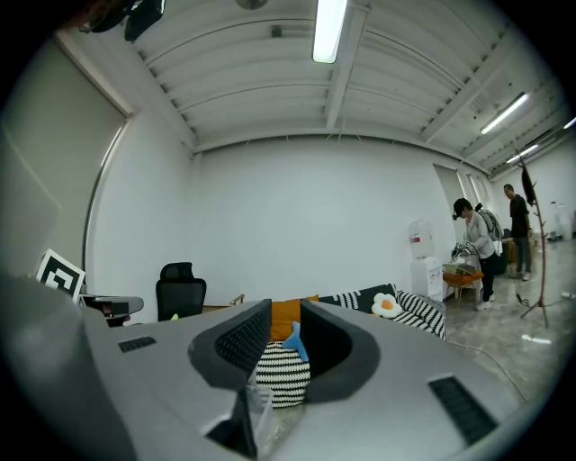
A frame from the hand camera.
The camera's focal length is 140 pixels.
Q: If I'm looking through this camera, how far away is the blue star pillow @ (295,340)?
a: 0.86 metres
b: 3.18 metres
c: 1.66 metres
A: a: 0.86 metres
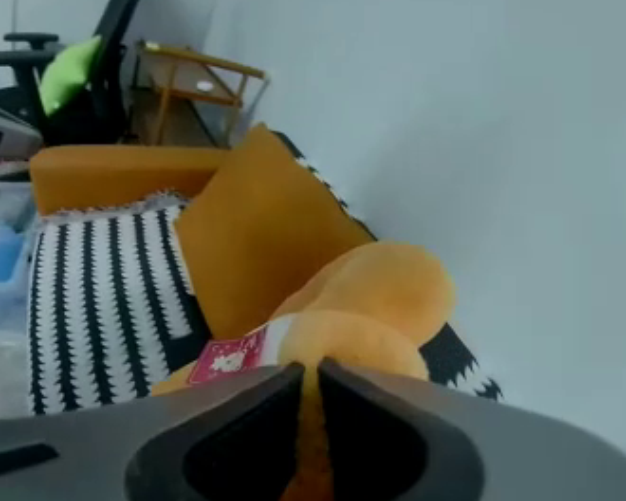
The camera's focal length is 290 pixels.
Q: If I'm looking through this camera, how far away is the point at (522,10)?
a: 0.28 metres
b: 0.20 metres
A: a: 0.28 metres
